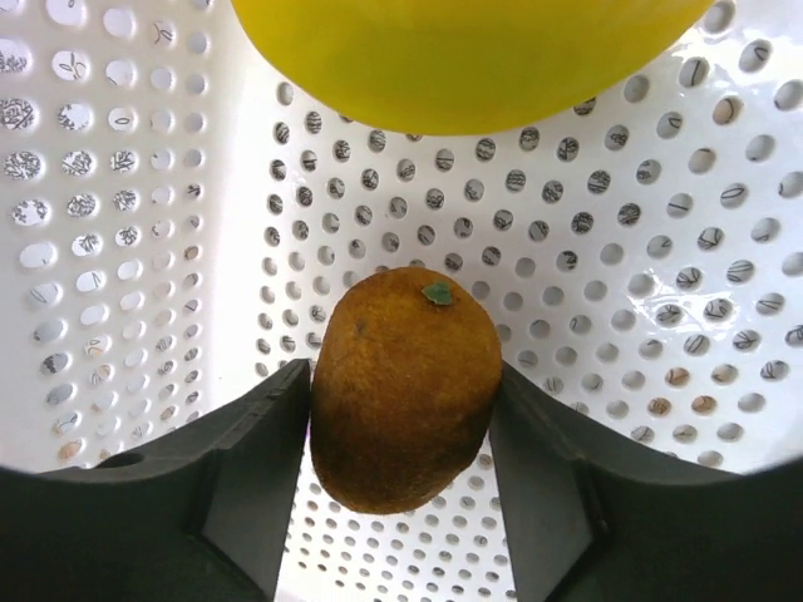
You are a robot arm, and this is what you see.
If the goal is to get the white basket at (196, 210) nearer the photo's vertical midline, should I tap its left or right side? left
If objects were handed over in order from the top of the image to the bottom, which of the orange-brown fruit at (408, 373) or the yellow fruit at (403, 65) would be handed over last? the orange-brown fruit
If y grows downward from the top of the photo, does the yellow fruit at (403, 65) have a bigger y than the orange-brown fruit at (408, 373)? no
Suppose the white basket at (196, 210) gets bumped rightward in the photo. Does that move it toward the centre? yes
